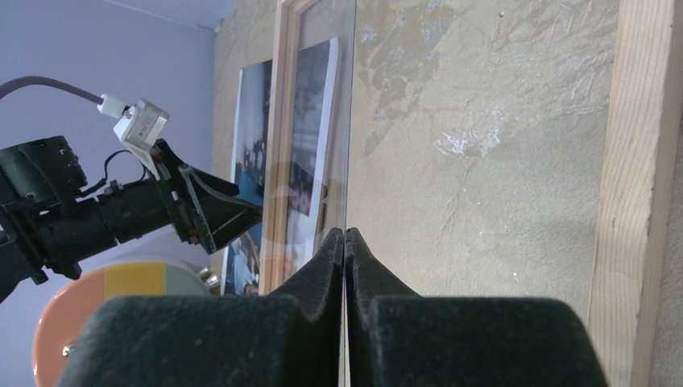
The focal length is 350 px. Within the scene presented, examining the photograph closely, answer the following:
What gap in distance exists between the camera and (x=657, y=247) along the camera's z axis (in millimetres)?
120

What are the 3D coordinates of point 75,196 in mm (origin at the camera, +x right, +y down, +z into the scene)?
(-260, -3, 330)

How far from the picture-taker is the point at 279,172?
0.382 meters

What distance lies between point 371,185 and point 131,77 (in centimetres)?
64.8

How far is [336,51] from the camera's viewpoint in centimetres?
31.1

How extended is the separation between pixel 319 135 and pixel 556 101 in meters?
0.212

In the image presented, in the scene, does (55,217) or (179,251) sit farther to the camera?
(179,251)

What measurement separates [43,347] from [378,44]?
58.5 cm

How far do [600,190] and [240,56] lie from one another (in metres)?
0.571

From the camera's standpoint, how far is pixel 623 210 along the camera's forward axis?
0.402ft

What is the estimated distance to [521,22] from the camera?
0.565ft

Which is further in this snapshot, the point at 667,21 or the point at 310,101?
the point at 310,101

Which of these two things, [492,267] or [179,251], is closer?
[492,267]

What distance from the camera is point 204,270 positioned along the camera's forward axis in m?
0.710

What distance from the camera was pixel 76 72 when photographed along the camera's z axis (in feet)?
2.084

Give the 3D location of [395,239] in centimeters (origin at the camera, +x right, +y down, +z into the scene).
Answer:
(3.3, 2.8, 24.5)

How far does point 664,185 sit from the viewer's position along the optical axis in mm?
121
